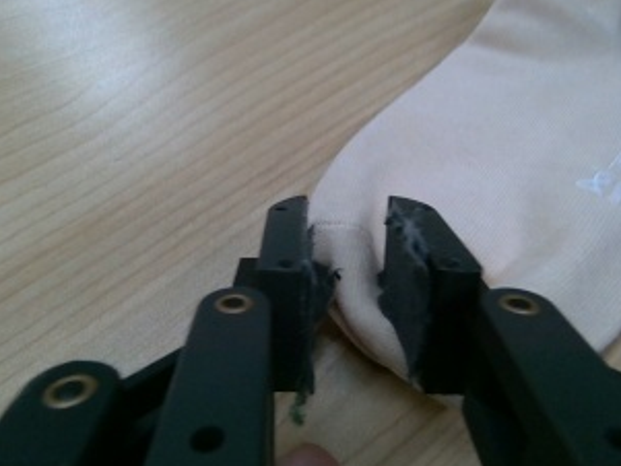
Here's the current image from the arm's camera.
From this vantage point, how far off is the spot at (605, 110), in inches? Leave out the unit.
5.2
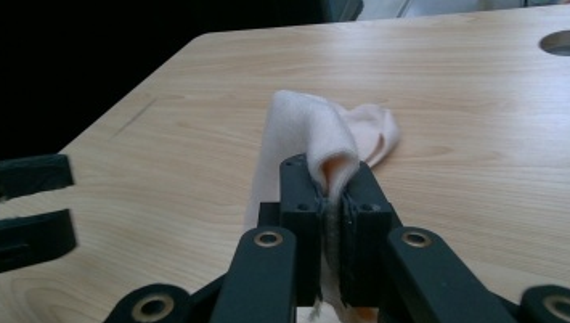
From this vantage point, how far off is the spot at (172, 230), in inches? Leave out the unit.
11.8
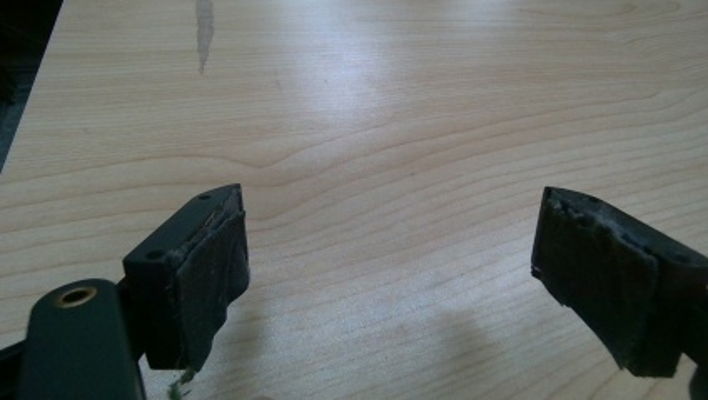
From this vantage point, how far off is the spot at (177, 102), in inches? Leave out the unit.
6.2
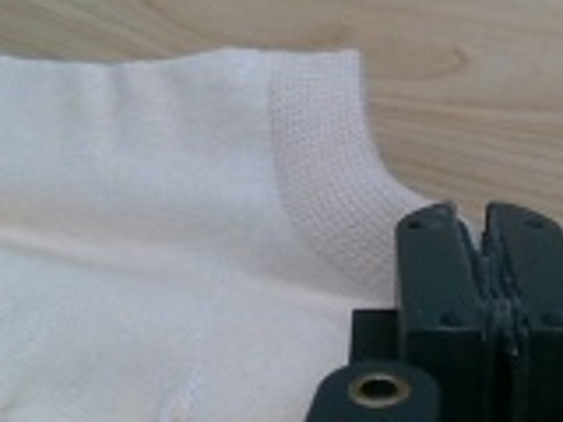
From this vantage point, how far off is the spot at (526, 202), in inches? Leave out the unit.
6.8
